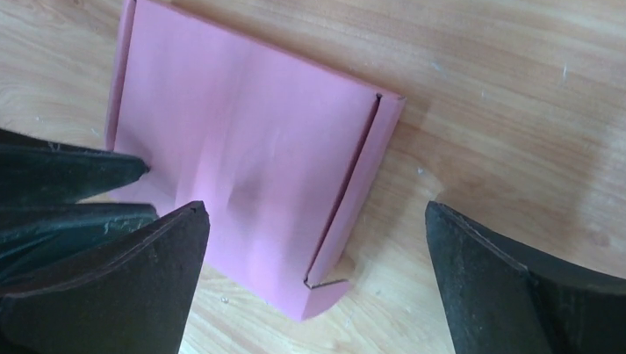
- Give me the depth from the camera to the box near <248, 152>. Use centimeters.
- About 15cm.
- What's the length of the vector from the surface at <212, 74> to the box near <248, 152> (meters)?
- I get 0.04m.
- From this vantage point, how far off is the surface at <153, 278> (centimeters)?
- The surface at <153, 278> sits about 10cm away.
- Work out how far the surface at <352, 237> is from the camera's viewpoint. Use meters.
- It's 0.17m away.
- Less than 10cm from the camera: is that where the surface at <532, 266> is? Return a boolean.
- True
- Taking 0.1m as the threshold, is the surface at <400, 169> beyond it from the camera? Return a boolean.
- True
